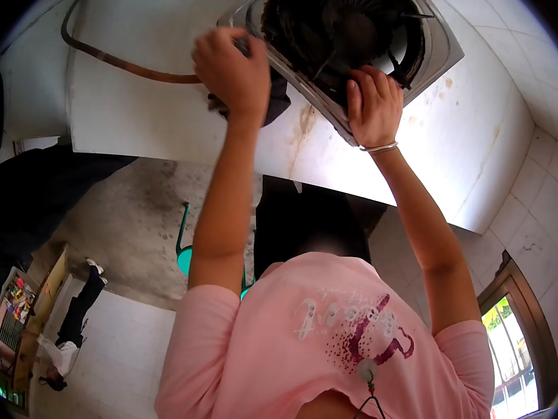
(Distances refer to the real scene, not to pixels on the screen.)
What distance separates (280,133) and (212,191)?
0.216m

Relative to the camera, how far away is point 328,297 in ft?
0.722

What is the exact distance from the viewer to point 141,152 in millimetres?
400

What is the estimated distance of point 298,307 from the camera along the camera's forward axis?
0.214 m

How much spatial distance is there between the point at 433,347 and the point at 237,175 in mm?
321

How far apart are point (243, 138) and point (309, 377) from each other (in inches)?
10.41

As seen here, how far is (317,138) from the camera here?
0.420 m

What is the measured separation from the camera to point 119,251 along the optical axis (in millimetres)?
1704

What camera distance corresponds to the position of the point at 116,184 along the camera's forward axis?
46.03 inches

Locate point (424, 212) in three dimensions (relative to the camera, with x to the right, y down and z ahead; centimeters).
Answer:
(19.9, 0.1, 24.5)

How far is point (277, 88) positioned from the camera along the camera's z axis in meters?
0.340

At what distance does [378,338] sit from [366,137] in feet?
0.840

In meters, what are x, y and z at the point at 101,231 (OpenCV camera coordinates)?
(-1.890, 0.195, 1.710)

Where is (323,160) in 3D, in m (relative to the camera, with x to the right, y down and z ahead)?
(0.095, -0.104, 0.445)

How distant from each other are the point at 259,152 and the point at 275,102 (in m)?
0.113

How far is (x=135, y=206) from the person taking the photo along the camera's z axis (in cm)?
135.3

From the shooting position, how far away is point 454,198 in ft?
1.676
